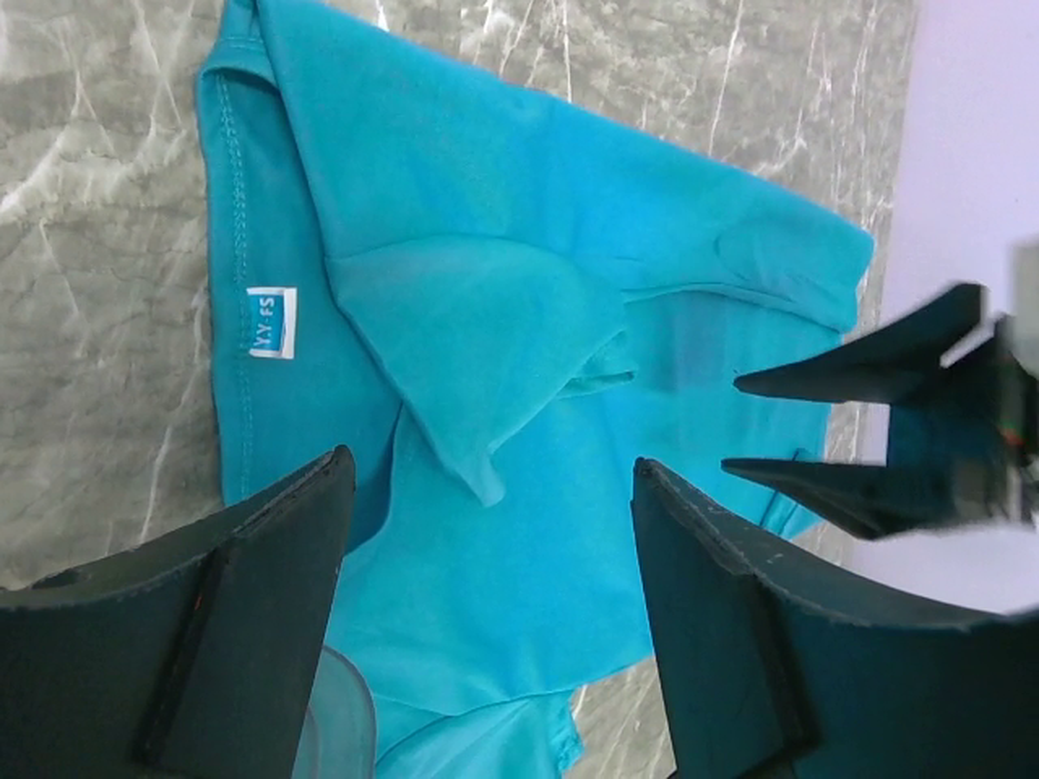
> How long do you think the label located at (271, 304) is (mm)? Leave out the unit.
25
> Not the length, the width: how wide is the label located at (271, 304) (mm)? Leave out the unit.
15
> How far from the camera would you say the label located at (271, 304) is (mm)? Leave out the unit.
229
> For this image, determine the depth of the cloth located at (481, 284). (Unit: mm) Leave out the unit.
276
